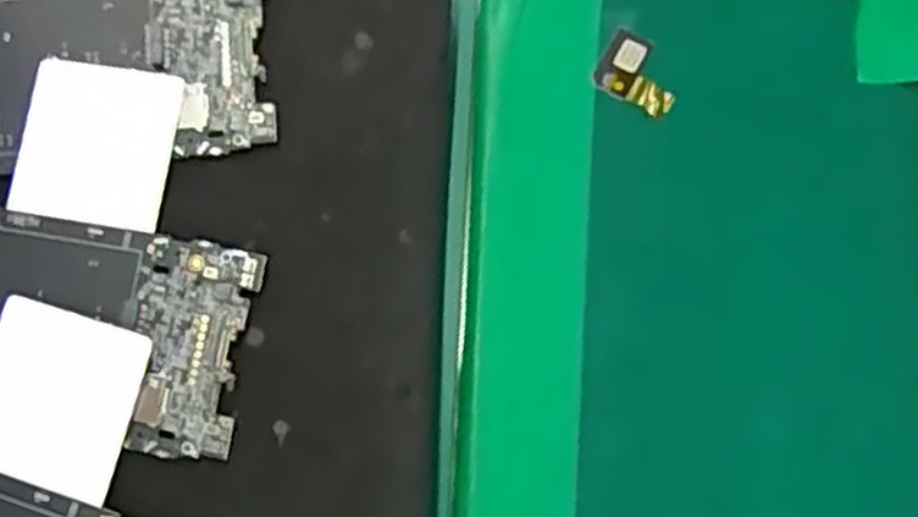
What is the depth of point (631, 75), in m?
0.352
